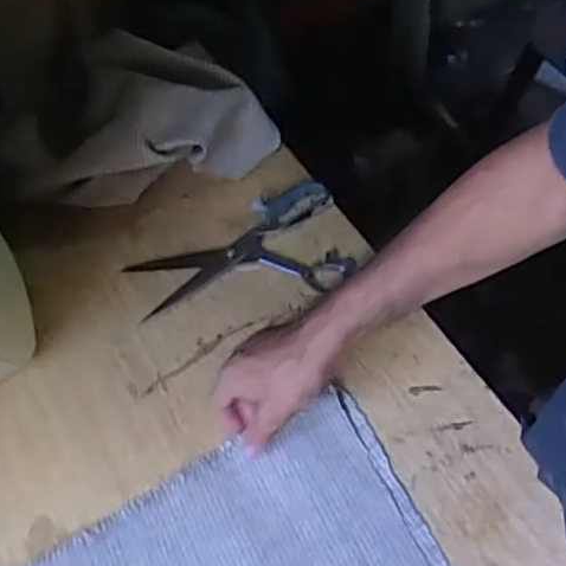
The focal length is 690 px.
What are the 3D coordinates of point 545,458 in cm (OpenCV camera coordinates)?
(21.9, 14.7, 57.3)

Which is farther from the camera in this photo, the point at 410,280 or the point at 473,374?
the point at 473,374

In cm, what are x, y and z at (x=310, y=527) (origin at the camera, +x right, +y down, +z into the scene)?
(2.4, 21.2, 60.3)

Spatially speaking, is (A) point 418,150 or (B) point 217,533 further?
(A) point 418,150

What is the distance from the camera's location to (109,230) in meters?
0.785

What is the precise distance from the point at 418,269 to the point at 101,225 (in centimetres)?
41.6

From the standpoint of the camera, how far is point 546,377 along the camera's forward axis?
5.038 ft

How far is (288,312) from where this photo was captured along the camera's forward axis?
700 millimetres

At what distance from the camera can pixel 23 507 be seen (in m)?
0.640

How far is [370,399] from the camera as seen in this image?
0.652 meters

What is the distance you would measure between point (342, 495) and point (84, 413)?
261mm

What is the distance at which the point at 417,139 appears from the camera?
5.555ft

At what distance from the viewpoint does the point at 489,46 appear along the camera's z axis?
6.650ft

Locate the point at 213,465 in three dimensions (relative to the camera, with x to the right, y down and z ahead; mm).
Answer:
(-63, 167, 635)

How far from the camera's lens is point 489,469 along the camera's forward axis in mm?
613

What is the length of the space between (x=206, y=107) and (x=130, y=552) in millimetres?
423

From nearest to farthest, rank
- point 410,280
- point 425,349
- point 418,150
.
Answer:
point 410,280, point 425,349, point 418,150

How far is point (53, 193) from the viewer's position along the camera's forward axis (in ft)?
2.527

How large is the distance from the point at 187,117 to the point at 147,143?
0.049 meters

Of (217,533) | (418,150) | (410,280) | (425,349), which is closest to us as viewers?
(410,280)

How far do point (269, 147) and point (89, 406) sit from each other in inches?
13.48

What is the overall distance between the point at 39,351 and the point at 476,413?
0.440m

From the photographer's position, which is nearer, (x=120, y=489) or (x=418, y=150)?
(x=120, y=489)
